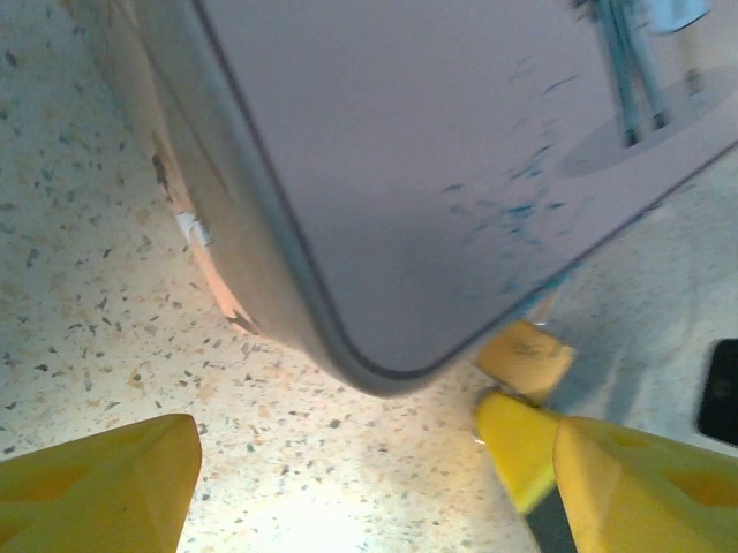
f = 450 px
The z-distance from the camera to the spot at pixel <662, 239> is 27.9 centimeters.
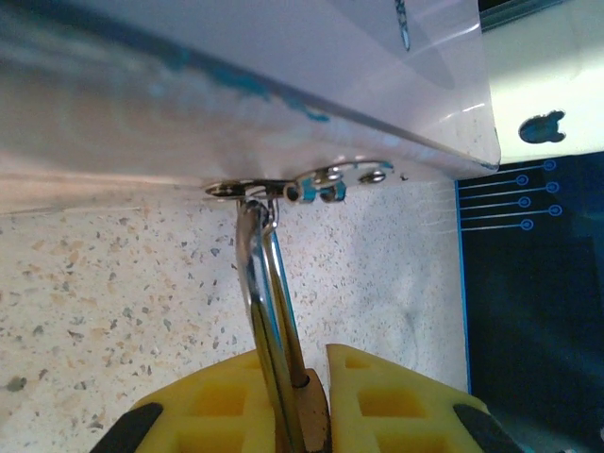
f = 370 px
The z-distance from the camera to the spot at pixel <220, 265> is 14.3 centimeters.
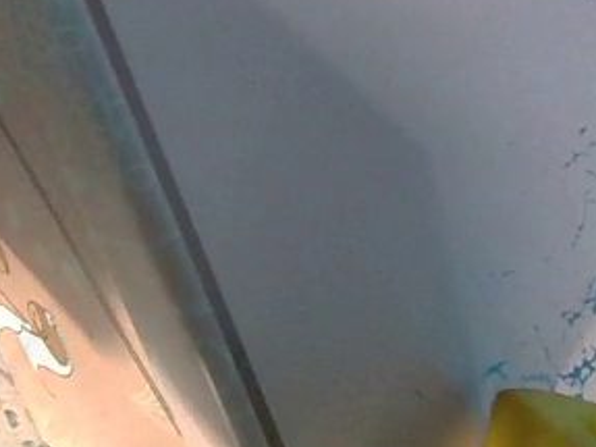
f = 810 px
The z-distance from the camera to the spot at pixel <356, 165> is 8.5 centimeters.
